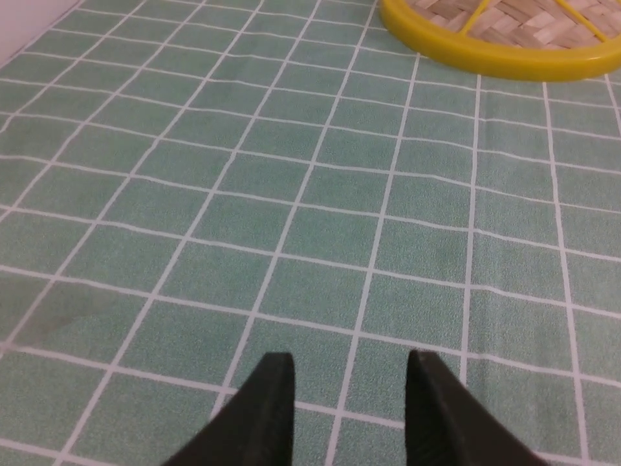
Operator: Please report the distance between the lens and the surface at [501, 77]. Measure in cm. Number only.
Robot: 45.4
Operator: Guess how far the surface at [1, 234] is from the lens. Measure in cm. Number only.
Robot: 30.7
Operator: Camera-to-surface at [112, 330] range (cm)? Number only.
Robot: 26.5
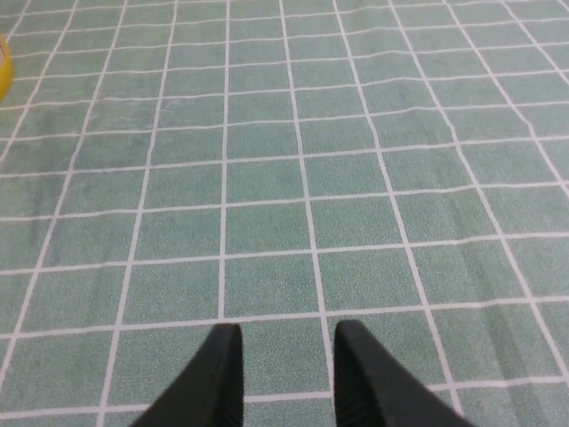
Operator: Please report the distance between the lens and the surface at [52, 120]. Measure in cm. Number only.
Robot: 37.8
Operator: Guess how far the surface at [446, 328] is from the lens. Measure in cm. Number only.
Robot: 24.7
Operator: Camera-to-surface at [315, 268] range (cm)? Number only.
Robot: 27.4
